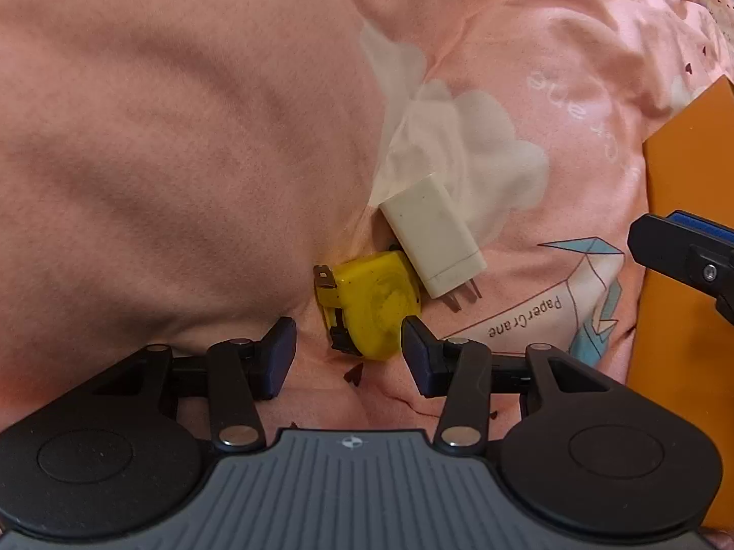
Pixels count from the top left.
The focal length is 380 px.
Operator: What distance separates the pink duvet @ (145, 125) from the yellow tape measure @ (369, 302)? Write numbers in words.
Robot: Five inches
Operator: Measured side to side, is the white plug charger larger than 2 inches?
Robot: No
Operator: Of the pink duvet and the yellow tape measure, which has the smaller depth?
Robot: The pink duvet
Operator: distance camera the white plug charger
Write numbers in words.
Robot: Seven inches
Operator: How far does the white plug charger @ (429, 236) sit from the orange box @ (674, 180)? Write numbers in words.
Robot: Eight inches
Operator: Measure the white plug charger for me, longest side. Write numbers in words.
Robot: Two inches
